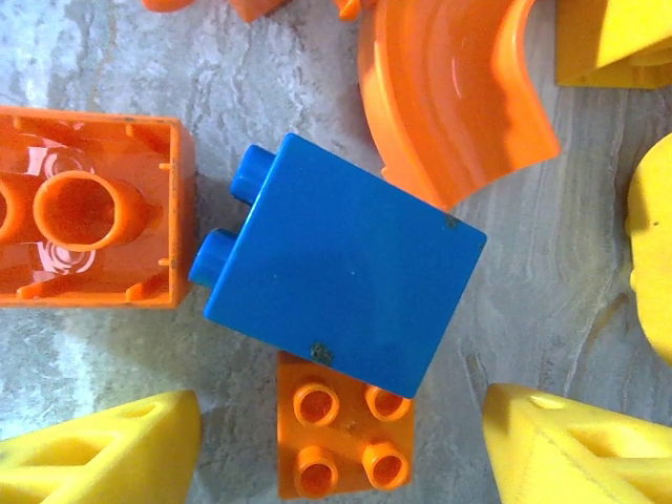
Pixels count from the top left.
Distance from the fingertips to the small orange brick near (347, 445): eight millimetres.
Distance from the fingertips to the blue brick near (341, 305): thirty-eight millimetres.
